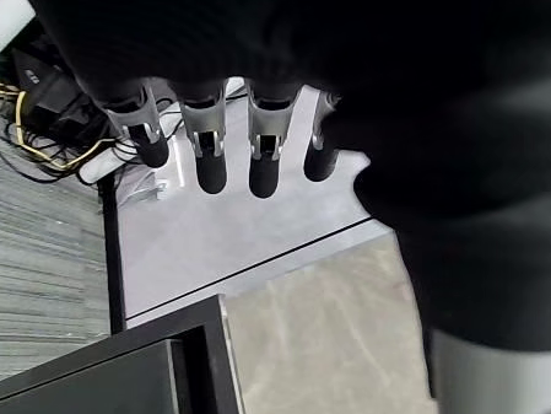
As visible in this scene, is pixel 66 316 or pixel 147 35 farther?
pixel 66 316

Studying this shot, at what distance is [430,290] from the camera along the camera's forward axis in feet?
0.25

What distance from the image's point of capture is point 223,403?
22.7 cm

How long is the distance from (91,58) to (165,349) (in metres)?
0.23

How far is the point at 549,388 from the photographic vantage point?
7.5 centimetres

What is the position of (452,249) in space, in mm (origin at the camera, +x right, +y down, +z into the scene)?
(30, 7, 67)

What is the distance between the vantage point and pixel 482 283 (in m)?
0.07

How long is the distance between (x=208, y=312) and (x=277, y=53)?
0.22 meters

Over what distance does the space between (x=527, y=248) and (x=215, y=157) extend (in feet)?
0.39

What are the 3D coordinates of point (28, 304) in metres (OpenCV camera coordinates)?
(-0.479, 0.188, 0.693)

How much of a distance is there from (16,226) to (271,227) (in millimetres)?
521

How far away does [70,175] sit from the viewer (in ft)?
2.96

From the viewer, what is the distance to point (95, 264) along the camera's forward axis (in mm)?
873

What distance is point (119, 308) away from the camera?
828 millimetres

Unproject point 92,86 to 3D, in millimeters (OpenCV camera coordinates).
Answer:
(-42, -28, 87)

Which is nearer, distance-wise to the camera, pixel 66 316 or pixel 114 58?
pixel 114 58

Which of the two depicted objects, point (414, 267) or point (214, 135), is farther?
point (214, 135)

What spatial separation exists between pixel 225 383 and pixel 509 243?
0.689 ft

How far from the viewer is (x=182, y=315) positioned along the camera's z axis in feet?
0.89

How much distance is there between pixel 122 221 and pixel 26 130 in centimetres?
28.8

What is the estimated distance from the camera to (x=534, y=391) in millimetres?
75

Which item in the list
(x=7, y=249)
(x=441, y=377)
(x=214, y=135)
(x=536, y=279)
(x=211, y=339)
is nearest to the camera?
(x=536, y=279)

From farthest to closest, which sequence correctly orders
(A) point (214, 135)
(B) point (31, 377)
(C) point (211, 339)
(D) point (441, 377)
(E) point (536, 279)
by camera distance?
(B) point (31, 377), (C) point (211, 339), (A) point (214, 135), (D) point (441, 377), (E) point (536, 279)
